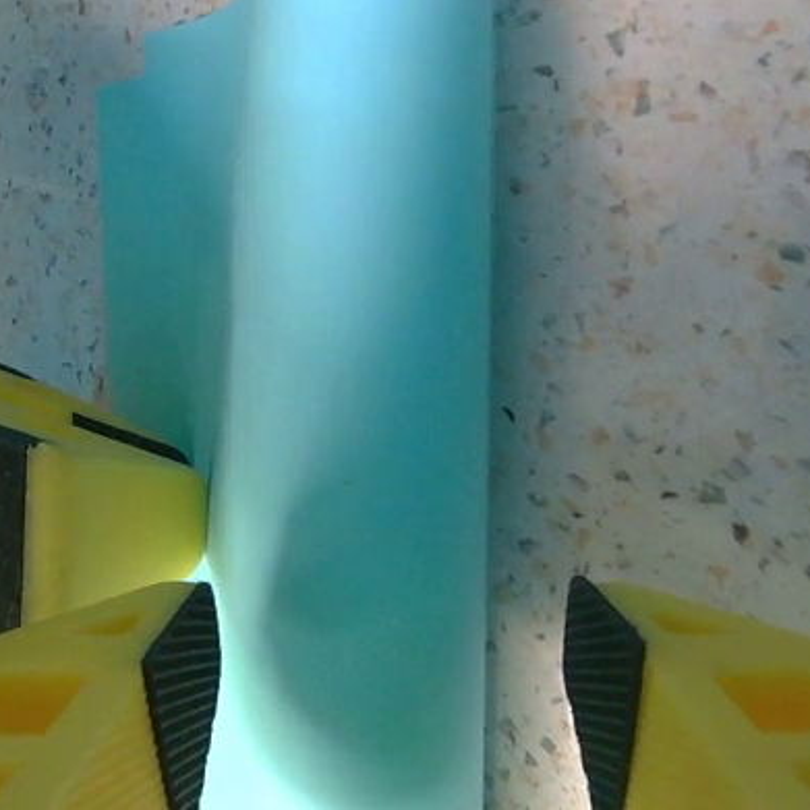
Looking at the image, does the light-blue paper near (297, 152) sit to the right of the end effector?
No
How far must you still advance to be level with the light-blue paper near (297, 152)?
Something like 0.035 metres.
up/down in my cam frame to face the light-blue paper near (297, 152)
Move up in the image.
